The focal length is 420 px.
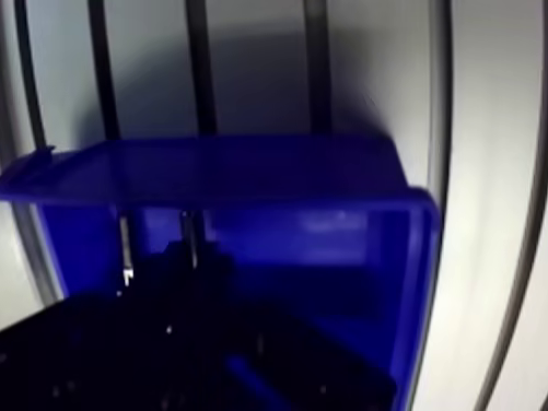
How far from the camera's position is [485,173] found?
0.164 metres

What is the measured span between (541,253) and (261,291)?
0.141 m

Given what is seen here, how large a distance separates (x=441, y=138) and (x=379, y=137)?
0.093 ft

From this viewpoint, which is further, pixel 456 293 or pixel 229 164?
pixel 456 293

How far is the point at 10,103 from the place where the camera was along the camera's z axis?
0.640 ft

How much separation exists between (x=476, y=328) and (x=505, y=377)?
1.93 inches

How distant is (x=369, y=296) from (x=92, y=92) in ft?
0.541

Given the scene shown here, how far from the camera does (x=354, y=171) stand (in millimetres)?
125

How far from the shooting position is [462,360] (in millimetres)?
203

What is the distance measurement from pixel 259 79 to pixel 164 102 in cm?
4.5

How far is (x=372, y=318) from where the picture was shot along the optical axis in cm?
19.5

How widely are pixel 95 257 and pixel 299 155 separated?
12.1cm

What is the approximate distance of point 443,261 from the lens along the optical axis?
0.183m

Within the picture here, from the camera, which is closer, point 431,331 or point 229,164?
point 229,164

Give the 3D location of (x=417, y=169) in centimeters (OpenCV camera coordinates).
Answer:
(6.1, -1.5, 17.0)

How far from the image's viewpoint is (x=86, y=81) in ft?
0.597

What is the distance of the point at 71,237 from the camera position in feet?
0.609

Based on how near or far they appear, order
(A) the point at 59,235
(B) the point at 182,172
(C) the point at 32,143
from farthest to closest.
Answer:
(C) the point at 32,143 → (A) the point at 59,235 → (B) the point at 182,172

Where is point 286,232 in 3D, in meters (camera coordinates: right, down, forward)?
(0.005, 0.012, 0.190)

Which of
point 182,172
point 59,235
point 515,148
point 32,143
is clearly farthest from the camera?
point 32,143

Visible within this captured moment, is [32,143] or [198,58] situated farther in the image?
[32,143]

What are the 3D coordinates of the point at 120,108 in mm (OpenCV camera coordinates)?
(-72, -46, 184)

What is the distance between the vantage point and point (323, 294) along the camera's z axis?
0.655ft
